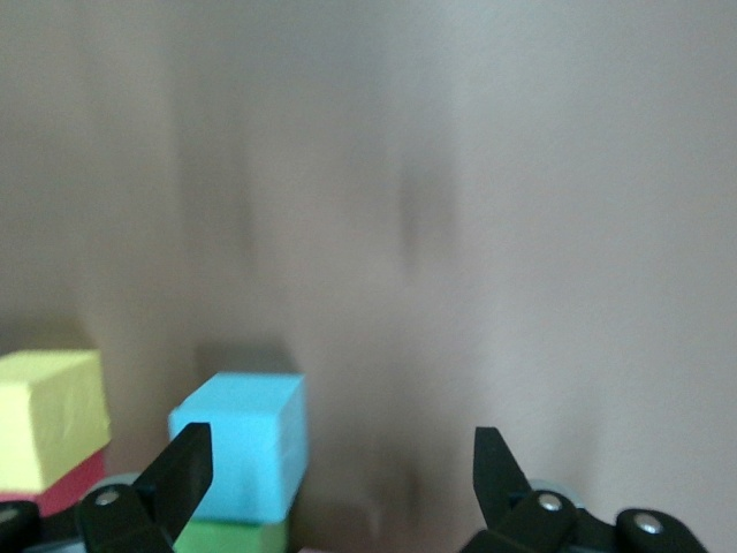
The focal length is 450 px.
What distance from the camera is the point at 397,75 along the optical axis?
0.831ft

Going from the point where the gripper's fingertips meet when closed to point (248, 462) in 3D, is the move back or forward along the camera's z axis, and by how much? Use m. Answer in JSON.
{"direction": "forward", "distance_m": 0.069}

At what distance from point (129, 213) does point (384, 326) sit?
0.17 m

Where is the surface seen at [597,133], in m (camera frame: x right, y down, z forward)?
(0.126, -0.083, 0.249)

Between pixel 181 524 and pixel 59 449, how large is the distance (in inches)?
7.31

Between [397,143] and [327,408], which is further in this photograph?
[327,408]

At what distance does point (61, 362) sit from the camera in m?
0.28

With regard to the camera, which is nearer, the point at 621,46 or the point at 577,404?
the point at 621,46

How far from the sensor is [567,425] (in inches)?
10.82

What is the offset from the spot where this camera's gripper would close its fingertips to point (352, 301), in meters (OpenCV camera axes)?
(-0.001, -0.050, 0.110)

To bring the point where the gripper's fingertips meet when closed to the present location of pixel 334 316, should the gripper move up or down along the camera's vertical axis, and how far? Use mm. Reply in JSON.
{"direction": "up", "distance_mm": 41}

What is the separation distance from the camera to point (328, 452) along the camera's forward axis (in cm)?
29.1

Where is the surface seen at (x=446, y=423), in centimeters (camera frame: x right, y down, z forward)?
(4.7, 8.9, 28.1)

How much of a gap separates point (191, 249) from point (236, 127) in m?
0.08

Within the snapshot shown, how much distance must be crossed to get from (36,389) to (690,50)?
1.318 ft

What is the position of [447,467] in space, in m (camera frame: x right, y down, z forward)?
(0.048, 0.119, 0.285)

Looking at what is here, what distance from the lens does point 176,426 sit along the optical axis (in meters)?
0.23

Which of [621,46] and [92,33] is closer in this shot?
[621,46]

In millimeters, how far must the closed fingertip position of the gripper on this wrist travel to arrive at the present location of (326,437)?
133

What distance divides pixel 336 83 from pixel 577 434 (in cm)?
25.7

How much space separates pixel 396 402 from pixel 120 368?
0.18 metres

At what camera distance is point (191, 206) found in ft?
0.90

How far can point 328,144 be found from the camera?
262mm

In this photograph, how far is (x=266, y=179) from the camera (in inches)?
10.54

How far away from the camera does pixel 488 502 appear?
13.1 centimetres
